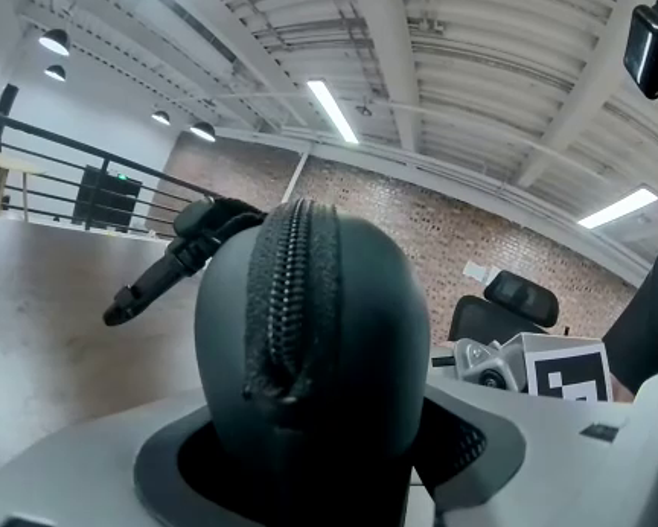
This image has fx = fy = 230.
estimated depth of the surface at x=486, y=174:
298cm
Euclidean the surface at x=309, y=171–the surface at x=235, y=66:
225cm
greater camera distance (the surface at x=357, y=204, the surface at x=375, y=102):
the surface at x=357, y=204
real distance the surface at x=357, y=204 to the surface at x=375, y=102:
185cm
the surface at x=480, y=163 → the surface at x=486, y=174 length:
19cm
less depth (the surface at x=309, y=171 vs the surface at x=235, y=66):
the surface at x=235, y=66
